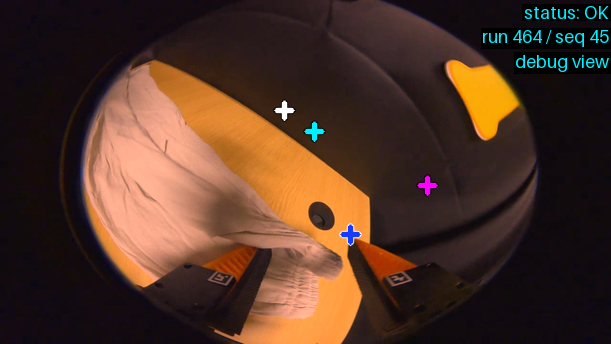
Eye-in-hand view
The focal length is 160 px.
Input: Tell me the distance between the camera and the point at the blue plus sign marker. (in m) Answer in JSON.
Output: {"answer_m": 0.274}
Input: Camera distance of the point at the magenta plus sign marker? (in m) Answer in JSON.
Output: {"answer_m": 0.257}
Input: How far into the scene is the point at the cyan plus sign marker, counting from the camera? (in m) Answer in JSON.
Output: {"answer_m": 0.291}
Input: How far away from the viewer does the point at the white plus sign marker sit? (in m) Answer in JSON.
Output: {"answer_m": 0.276}
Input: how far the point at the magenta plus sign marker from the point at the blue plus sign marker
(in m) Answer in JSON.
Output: {"answer_m": 0.208}
